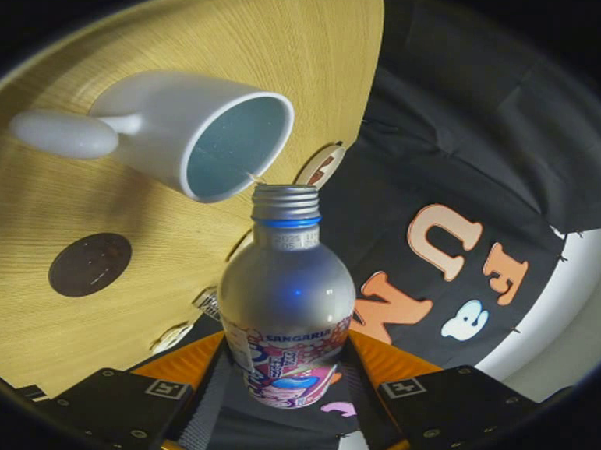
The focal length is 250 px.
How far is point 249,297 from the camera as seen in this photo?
98mm

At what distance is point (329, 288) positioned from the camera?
10.2cm

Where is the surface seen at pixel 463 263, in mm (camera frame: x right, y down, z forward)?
(603, 151, 768)

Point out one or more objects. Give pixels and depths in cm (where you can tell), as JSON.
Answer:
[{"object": "white cup", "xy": [198, 136]}, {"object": "black cloth wall", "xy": [475, 124]}, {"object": "silver bottle", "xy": [285, 294], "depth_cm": 9.5}, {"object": "dark round coaster", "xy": [90, 265]}, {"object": "wooden table", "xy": [8, 209]}]

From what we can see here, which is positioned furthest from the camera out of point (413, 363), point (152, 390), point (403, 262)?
point (403, 262)

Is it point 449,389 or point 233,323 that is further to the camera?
point 233,323

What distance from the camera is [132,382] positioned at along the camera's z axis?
0.058m

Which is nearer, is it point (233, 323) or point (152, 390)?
point (152, 390)

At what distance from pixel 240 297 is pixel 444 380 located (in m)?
0.096

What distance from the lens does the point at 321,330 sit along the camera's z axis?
9.9 cm

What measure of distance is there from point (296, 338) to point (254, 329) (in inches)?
0.73

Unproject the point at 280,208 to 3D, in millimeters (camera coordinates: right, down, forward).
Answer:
(-8, -8, 99)

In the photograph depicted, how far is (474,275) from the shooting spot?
0.769 m

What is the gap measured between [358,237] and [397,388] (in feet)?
2.460

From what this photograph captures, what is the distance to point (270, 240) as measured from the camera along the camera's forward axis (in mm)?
103

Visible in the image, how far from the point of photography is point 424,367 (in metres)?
0.086

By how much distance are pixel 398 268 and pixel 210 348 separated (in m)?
0.792

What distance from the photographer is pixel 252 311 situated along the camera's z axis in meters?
0.096
